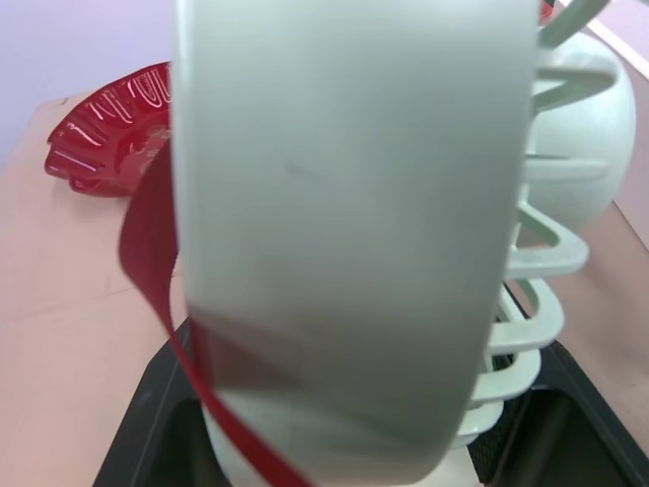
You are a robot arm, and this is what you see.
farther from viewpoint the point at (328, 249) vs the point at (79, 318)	point at (79, 318)
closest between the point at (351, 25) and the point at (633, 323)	point at (351, 25)
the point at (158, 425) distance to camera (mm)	62
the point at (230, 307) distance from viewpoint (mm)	61
